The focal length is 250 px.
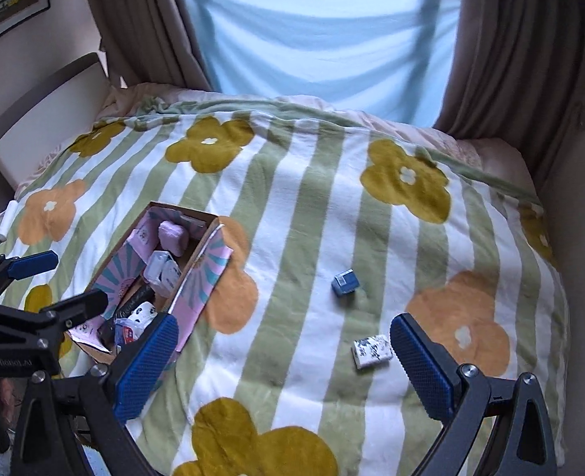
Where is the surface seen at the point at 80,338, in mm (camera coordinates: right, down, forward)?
(-349, 165, 278)

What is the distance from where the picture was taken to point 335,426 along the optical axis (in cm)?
29.2

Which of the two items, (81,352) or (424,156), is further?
(424,156)

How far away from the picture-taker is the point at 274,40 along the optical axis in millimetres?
779

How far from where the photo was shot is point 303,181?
0.550m

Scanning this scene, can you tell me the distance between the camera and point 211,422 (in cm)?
29.1

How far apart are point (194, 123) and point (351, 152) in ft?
1.688

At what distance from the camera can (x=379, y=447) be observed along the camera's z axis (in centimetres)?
25.5

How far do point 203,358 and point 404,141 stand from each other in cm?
73.2

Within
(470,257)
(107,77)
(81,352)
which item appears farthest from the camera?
(107,77)

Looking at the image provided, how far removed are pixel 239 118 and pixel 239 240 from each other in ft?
1.391

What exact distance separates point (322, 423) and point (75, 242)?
662 millimetres

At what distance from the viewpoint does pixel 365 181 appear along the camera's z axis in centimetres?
55.6

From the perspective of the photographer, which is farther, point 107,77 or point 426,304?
point 107,77

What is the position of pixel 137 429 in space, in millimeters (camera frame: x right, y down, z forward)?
(-247, 310, 257)

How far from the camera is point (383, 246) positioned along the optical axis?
0.481 meters

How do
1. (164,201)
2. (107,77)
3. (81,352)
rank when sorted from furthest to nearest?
(107,77)
(164,201)
(81,352)

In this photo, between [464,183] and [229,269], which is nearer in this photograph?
[229,269]

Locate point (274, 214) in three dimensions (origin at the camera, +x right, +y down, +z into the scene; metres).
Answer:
(-0.039, -0.051, 0.537)

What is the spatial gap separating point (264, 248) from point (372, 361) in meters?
0.295

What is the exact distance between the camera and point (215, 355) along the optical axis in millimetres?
377

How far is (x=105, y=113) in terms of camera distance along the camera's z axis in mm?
752

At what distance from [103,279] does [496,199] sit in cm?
98.9
